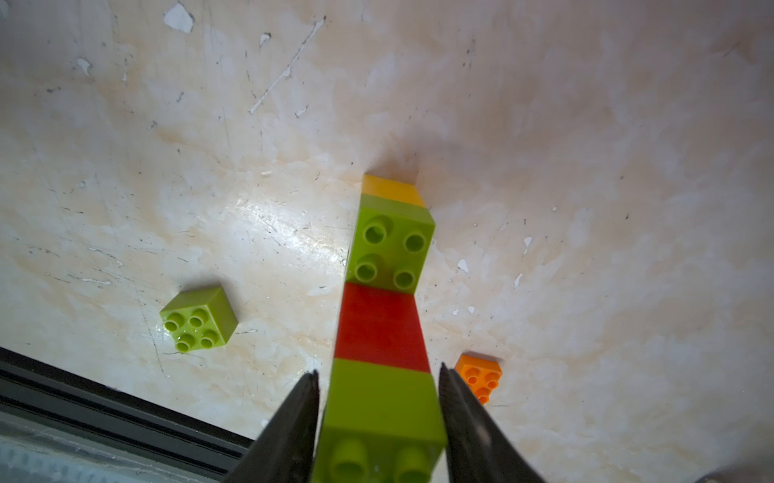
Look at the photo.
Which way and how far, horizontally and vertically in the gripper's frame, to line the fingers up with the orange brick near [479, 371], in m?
right 0.077 m / down 0.093 m
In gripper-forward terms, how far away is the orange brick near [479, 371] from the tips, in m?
0.078 m
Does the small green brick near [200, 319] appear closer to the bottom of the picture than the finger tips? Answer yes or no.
no
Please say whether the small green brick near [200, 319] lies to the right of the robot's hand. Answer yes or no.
no
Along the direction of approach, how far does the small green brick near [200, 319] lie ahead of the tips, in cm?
6.4 cm
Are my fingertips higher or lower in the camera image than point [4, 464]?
higher
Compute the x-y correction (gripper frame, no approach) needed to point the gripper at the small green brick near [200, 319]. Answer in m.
left 0.111 m / down 0.032 m
